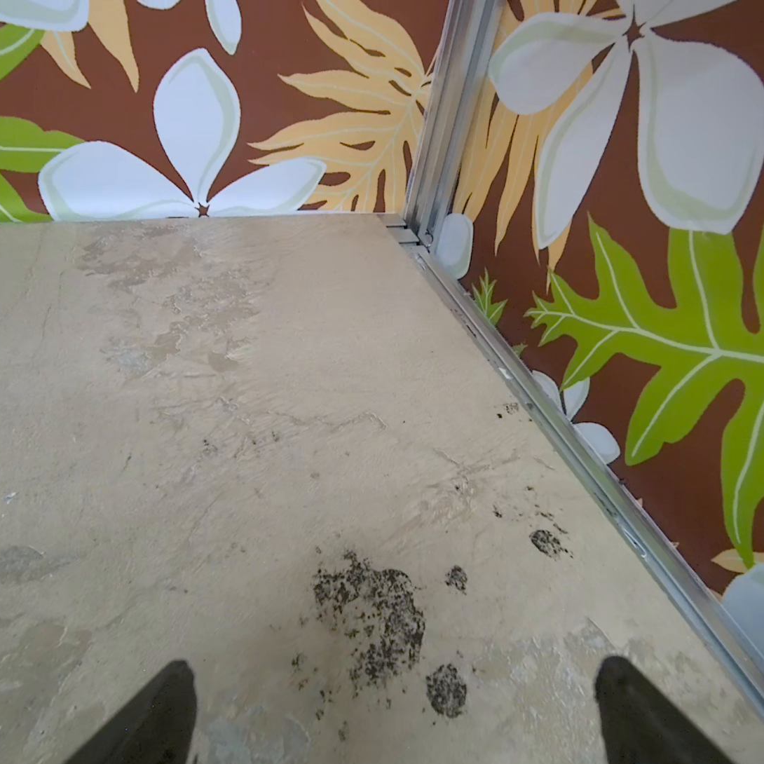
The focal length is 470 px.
Quick one: lateral offset from the jaws to the dark speckled stain (millimetres)?
=> Left: 11 mm.
How far forward, along the gripper's axis, is the dark speckled stain from the tips of the jaws?
Options: 94 mm | 188 mm
=> 94 mm
